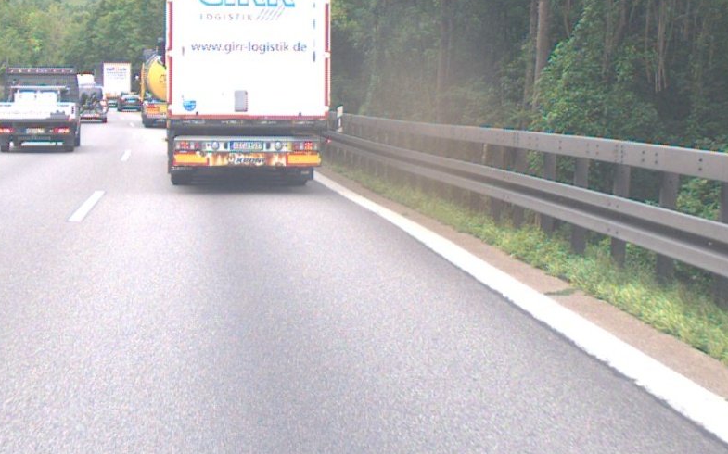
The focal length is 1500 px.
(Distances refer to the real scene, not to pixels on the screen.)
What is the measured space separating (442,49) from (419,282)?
34639mm

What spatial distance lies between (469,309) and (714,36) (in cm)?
2445

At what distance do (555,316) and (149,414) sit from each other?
4.00m

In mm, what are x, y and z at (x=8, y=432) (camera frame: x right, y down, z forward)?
(-1575, 869, 6646)

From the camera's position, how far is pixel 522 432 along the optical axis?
693cm

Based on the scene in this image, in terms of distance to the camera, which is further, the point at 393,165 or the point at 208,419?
the point at 393,165

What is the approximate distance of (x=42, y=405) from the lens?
716 cm

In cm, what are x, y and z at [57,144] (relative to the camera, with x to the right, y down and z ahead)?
(-813, -209, 3934)

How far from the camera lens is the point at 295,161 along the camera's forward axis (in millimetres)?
22973

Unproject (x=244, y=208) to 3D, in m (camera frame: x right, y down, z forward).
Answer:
(-1.57, -0.22, 19.69)

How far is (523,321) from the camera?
10.1 m

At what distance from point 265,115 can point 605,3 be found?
905cm

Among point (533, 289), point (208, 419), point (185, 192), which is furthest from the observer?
point (185, 192)

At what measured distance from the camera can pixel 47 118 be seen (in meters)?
38.2

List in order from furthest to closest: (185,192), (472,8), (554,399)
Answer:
(472,8) → (185,192) → (554,399)

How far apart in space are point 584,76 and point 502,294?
1790 centimetres

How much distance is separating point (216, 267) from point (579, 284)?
3130mm

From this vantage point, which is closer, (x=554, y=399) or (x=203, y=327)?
(x=554, y=399)

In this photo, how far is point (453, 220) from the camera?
18048 millimetres

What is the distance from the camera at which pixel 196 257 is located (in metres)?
13.8

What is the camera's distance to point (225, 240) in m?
15.4

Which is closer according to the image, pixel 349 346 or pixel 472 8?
pixel 349 346

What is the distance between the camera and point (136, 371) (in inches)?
324
